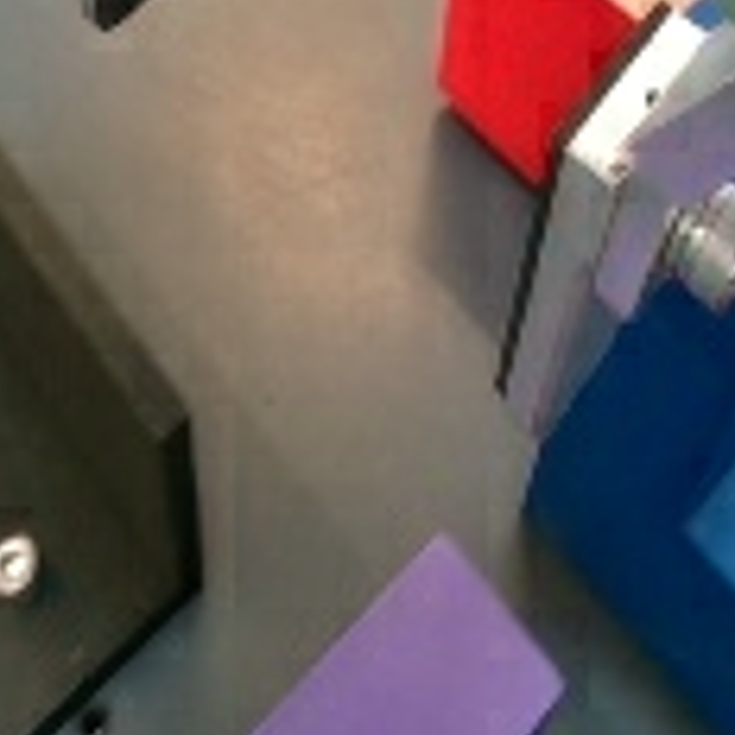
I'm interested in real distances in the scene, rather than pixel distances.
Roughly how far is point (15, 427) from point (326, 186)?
0.095m

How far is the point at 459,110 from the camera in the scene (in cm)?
27.5

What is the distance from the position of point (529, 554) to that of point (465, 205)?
78 millimetres

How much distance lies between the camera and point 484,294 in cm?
25.1

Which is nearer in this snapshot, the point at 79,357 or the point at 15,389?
the point at 79,357

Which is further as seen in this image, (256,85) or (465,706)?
(256,85)

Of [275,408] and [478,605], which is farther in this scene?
[275,408]

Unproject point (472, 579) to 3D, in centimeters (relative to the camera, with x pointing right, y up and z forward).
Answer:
(1.8, -2.9, 18.1)

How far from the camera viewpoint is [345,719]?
167mm

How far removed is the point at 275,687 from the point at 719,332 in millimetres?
99

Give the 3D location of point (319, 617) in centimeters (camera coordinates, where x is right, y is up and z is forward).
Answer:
(-1.0, -3.9, 20.8)

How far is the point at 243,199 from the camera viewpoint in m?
0.260

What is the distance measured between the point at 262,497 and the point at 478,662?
2.53 inches

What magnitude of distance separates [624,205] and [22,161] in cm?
19.0

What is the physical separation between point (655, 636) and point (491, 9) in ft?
0.393

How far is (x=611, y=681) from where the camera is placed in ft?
0.681

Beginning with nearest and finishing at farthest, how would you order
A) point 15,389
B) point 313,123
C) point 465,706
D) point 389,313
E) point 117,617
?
point 465,706, point 117,617, point 15,389, point 389,313, point 313,123

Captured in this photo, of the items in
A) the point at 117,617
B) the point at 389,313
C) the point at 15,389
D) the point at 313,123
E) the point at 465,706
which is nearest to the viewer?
the point at 465,706

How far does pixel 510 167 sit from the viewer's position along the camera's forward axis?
0.271m

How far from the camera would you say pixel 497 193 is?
267mm

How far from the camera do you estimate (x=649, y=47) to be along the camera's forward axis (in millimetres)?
124

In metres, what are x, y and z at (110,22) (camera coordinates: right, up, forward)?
(-0.049, 0.050, 0.184)

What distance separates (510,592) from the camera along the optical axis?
8.44 inches
